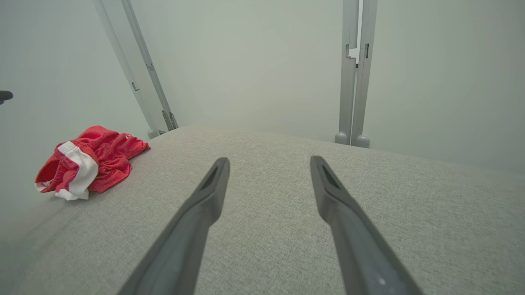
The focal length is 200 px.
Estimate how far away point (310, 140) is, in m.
0.413
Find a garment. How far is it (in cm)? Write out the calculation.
Pixel: (88, 166)
Endpoints: (76, 138), (105, 190)
Size in pixels = √((105 − 76)² + (190 − 138)²) = 60 px
True size ≈ 9.9 cm
Distance = focal length × true size ÷ size in pixels = 200 × 9.9 ÷ 60 = 33.0 cm
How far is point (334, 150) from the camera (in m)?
0.358
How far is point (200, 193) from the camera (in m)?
0.086
